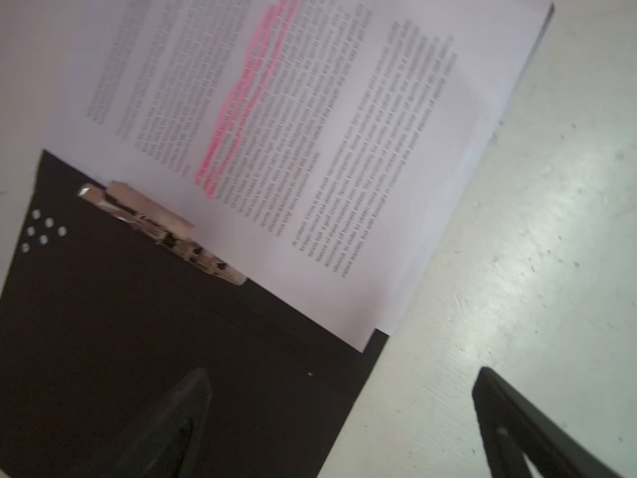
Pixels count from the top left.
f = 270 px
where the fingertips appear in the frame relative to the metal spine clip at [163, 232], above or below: below
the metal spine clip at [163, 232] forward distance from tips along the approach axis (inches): 4.8
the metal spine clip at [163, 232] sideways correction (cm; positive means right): -12.7
